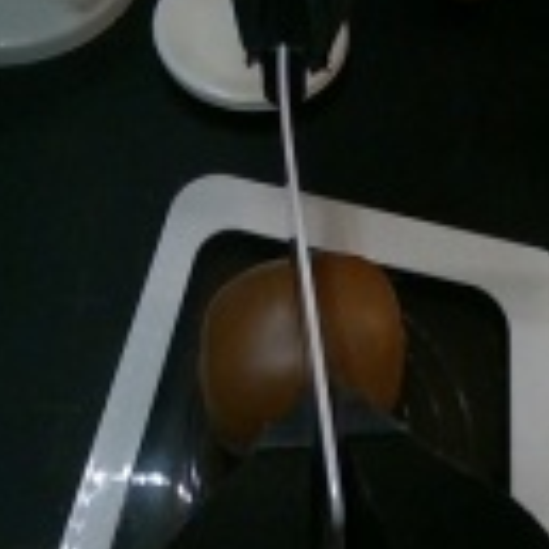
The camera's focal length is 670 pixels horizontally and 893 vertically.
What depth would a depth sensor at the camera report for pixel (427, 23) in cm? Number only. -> 38.5
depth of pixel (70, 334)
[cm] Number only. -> 26.8
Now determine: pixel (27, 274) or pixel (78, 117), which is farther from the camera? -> pixel (78, 117)
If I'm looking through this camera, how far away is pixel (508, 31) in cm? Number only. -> 38.3
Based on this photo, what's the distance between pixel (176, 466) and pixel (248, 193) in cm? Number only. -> 10.1
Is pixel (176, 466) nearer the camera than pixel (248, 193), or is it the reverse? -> pixel (176, 466)
